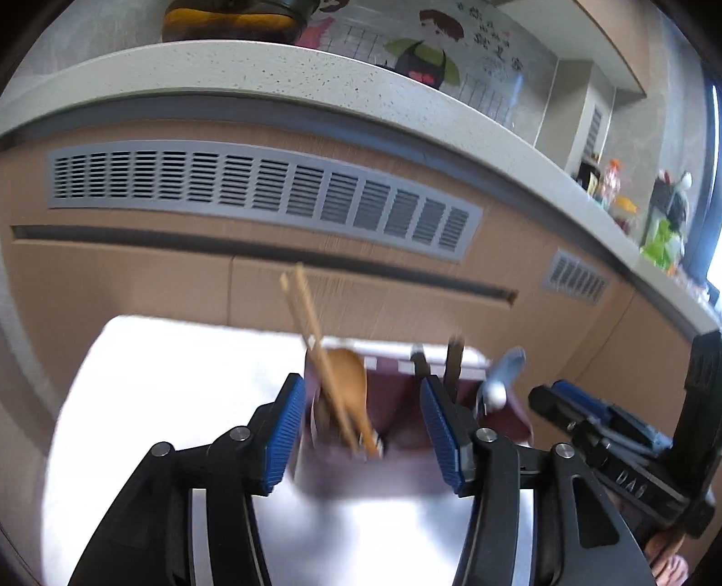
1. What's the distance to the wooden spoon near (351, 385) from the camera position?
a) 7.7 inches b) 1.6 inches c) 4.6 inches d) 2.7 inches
a) 7.7 inches
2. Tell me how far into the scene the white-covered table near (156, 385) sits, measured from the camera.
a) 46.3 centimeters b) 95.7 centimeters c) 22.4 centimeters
c) 22.4 centimeters
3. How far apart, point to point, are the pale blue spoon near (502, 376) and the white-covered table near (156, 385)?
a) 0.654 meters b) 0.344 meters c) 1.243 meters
b) 0.344 meters
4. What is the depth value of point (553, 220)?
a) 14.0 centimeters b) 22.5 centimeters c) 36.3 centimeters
c) 36.3 centimeters
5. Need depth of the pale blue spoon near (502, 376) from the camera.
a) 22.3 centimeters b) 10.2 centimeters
a) 22.3 centimeters
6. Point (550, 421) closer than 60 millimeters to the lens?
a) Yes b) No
b) No
